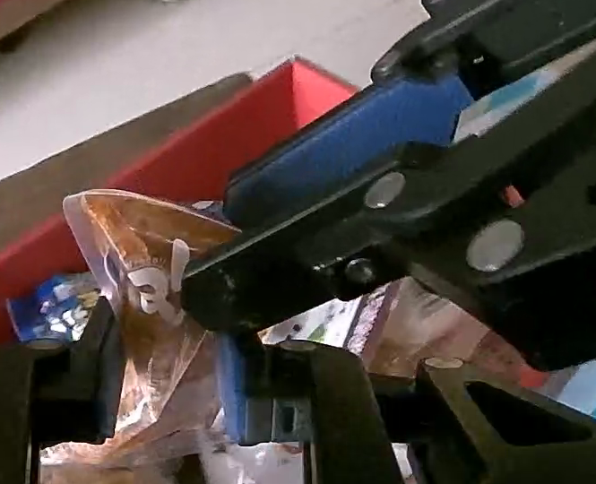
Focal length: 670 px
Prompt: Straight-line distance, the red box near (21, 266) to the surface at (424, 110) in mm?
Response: 187 mm

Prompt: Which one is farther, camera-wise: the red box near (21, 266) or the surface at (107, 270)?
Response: the red box near (21, 266)

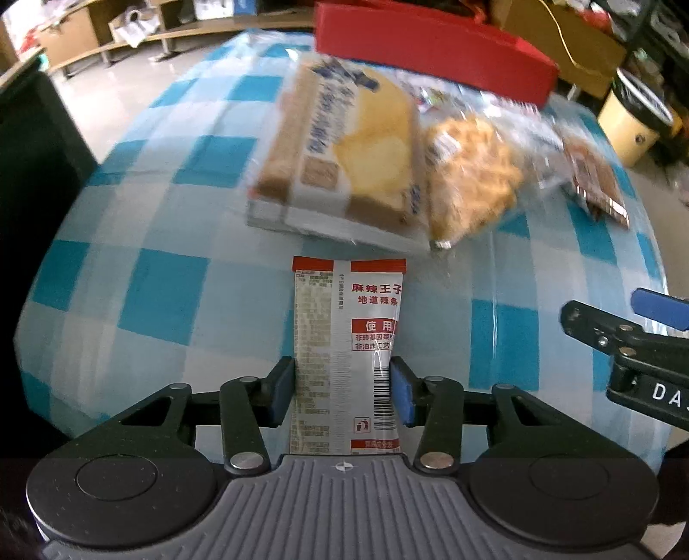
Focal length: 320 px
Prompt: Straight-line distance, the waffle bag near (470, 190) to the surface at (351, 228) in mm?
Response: 74 mm

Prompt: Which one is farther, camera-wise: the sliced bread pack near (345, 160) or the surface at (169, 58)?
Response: the surface at (169, 58)

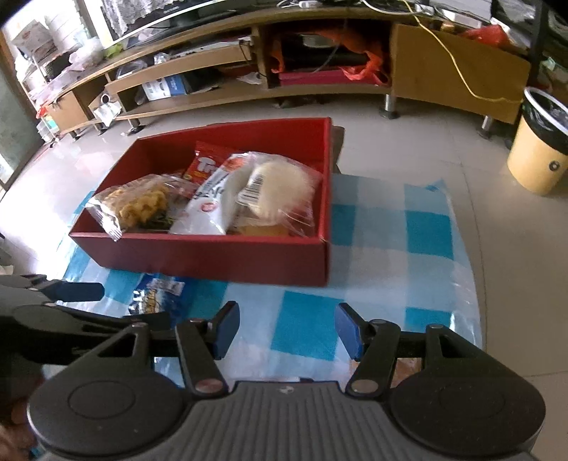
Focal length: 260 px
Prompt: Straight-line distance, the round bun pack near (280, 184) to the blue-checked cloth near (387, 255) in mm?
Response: 121 mm

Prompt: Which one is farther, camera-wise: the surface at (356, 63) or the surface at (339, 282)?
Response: the surface at (356, 63)

